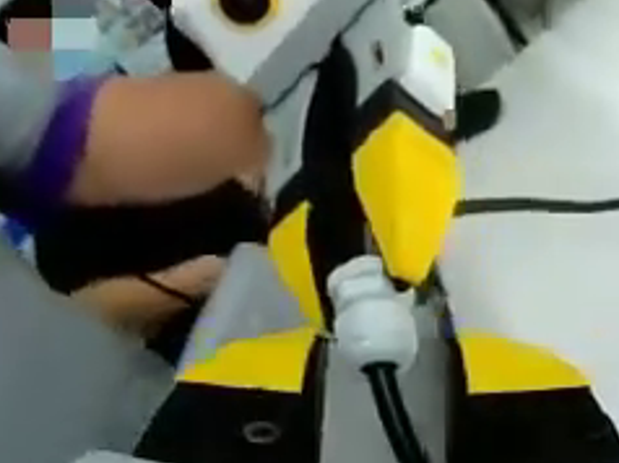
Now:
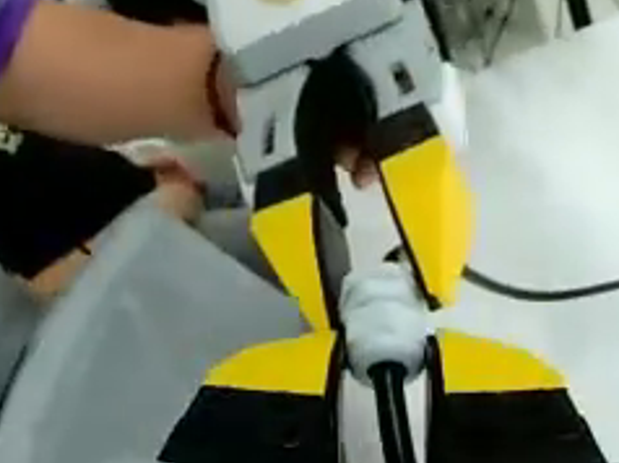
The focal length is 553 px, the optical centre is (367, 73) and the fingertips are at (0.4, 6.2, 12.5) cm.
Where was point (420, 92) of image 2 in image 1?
[388, 68]
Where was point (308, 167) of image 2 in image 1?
[310, 173]
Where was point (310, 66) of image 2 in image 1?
[317, 70]
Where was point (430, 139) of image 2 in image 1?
[390, 116]
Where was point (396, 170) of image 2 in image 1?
[362, 158]
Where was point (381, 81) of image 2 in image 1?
[362, 68]
